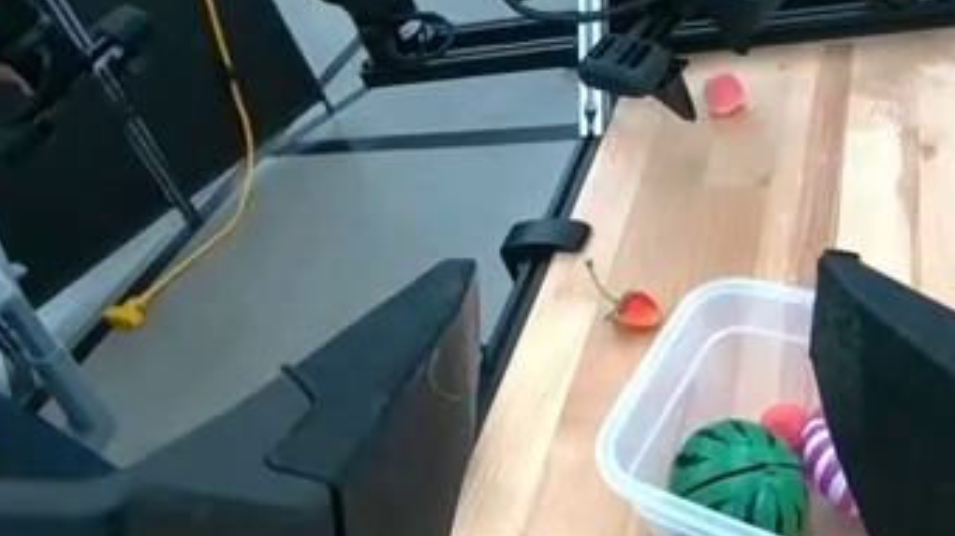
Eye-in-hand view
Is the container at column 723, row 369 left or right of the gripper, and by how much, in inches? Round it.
It's 3 in to the right.
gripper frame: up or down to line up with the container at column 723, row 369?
The gripper should go down.
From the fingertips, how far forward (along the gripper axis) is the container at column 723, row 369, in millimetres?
Something like 263 mm.
